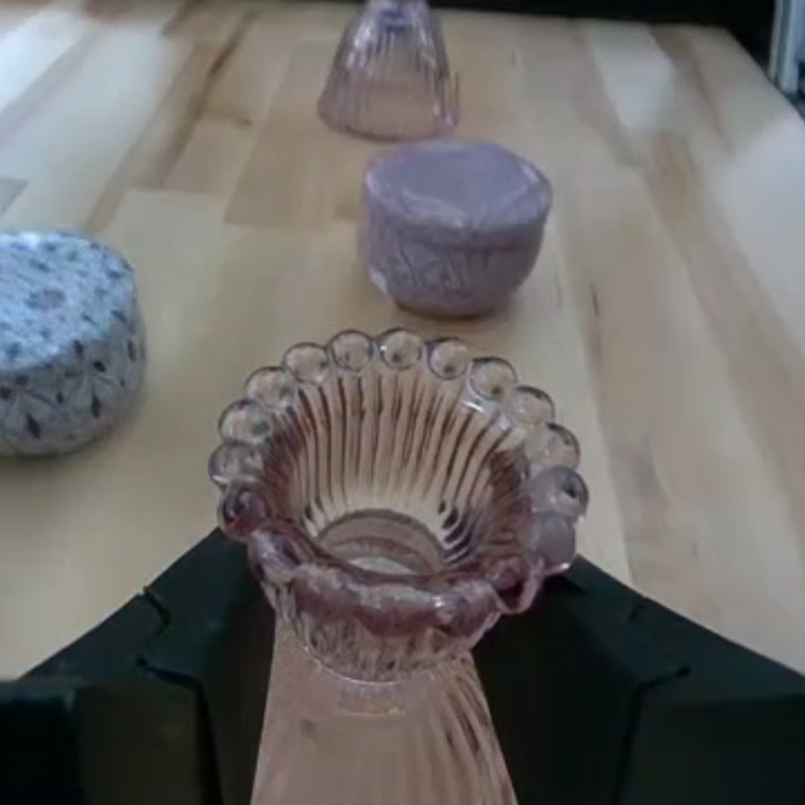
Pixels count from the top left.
[request] Which way do you tap the mauve candle at column 452, row 224, right or left in this view, to open the gap between it and the blue-patterned candle at column 19, row 338?
[reply] right
[request] If the photo were rotated 180 degrees, which side of the blue-patterned candle at column 19, row 338 would the mauve candle at column 452, row 224 be on, left or right?
[reply] left
